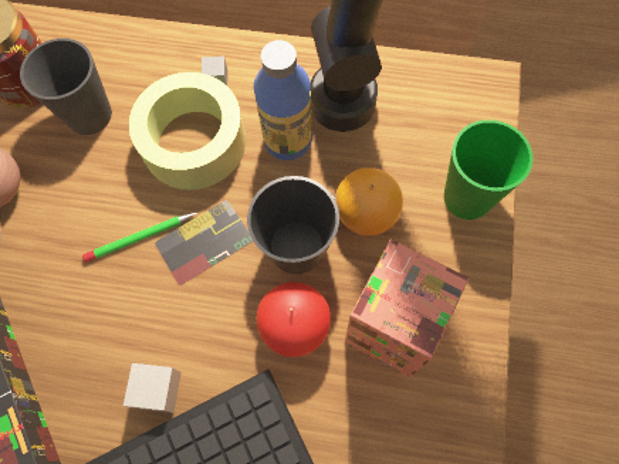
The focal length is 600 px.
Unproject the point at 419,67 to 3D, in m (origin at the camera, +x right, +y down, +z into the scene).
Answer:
(0.124, -0.185, 0.668)

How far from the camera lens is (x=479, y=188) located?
0.513m

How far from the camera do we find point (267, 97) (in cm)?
53.1

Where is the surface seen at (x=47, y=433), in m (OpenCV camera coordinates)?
(-0.234, 0.180, 0.537)

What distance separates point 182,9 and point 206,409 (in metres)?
0.859

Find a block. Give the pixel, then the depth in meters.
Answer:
[215, 68], 0.644 meters

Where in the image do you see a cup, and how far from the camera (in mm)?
(293, 223), 603 mm

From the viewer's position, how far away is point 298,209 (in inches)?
22.92

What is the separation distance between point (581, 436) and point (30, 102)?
1.061m

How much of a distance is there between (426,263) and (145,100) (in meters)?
0.335

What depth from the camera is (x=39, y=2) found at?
1191 millimetres

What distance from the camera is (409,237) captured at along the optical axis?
0.600 metres

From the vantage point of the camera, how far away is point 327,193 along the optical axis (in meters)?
0.531

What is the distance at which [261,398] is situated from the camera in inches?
21.01

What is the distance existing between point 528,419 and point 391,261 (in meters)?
0.809

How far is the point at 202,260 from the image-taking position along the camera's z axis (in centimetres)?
59.5

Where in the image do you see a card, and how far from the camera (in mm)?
(203, 241), 602 mm
